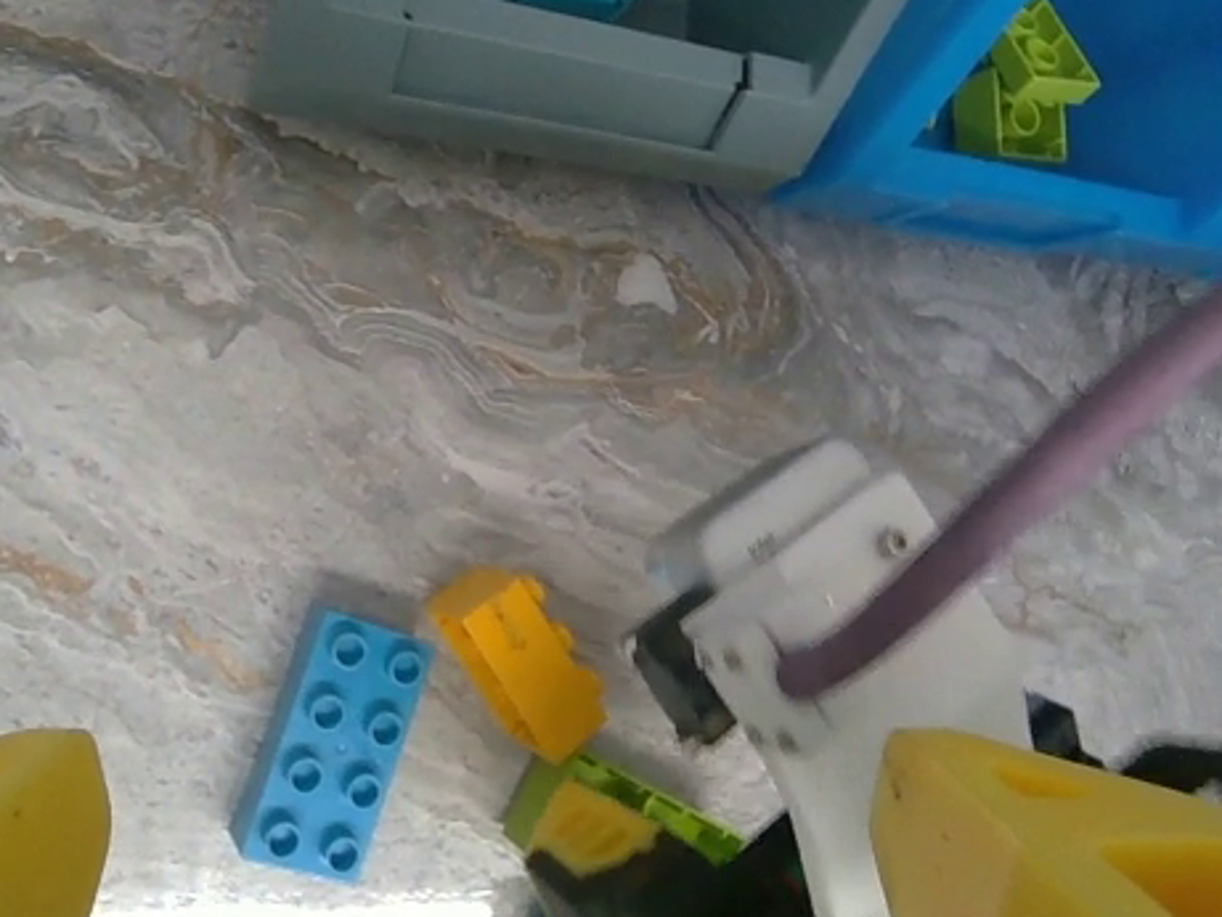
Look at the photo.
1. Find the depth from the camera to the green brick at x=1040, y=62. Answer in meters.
0.345 m.
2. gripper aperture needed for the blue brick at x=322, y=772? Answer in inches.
1.4 in.
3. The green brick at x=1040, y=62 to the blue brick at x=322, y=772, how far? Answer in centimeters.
31.8 cm.
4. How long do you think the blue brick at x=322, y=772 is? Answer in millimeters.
62 mm.
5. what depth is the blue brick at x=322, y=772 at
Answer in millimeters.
257 mm.
